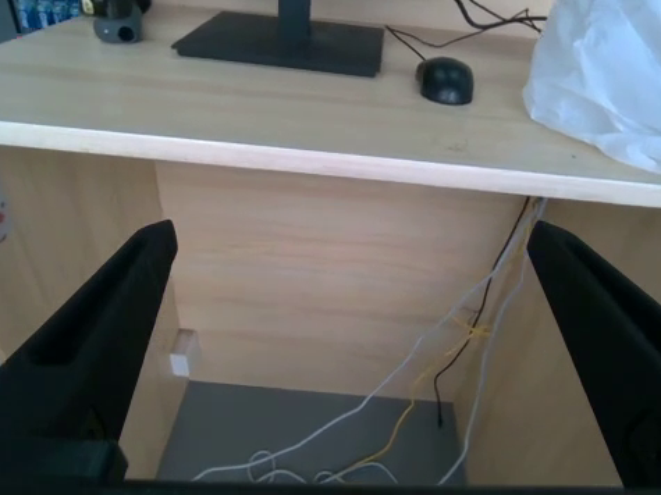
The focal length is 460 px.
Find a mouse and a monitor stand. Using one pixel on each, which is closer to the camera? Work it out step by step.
Mouse: pixel (444, 77), depth ≈ 42.2 cm
Monitor stand: pixel (284, 42), depth ≈ 51.1 cm
Compare the depths: 42.2 < 51.1
Answer: mouse
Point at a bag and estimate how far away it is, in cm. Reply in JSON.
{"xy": [649, 82], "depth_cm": 32.8}
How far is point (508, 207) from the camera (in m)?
0.824
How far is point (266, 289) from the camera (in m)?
0.979
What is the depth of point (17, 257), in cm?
48.4
